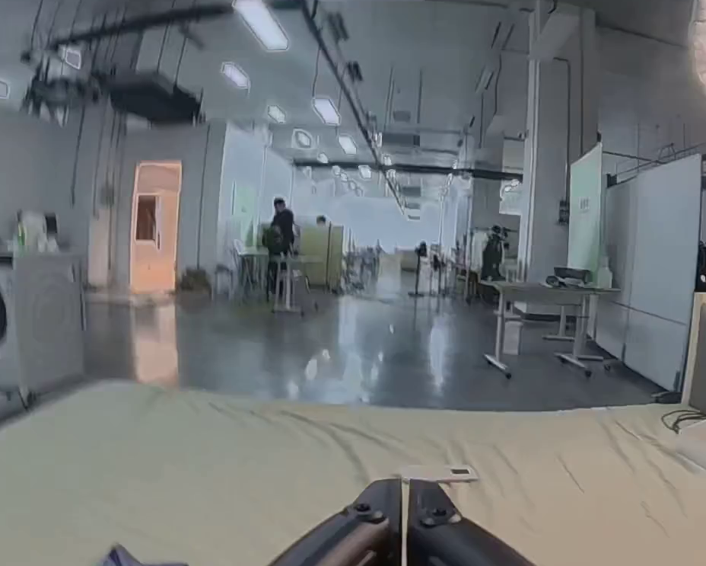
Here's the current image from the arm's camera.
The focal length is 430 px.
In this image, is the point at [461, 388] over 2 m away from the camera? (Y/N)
Y
